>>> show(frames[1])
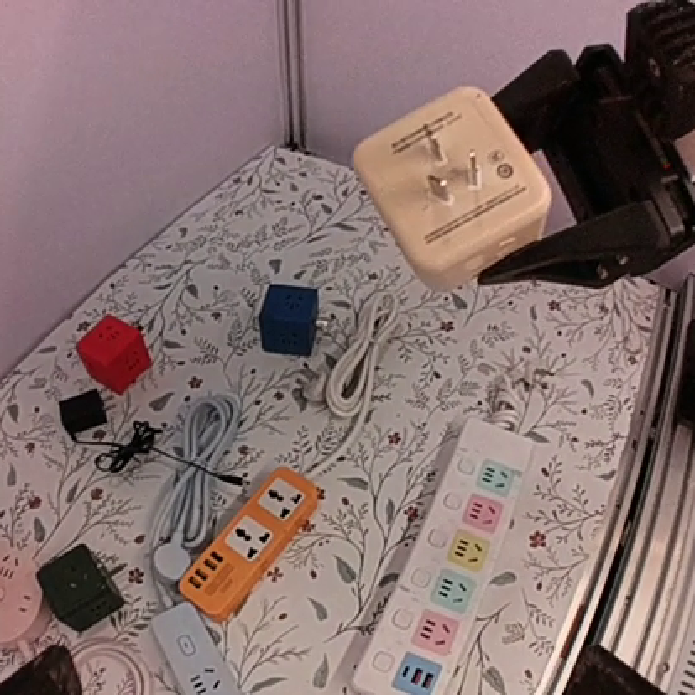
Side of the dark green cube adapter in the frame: left.
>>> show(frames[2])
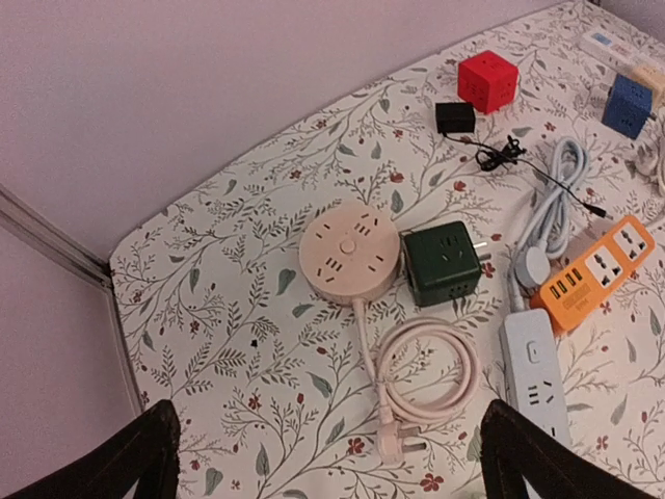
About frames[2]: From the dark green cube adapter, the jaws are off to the left as seen in the photo.
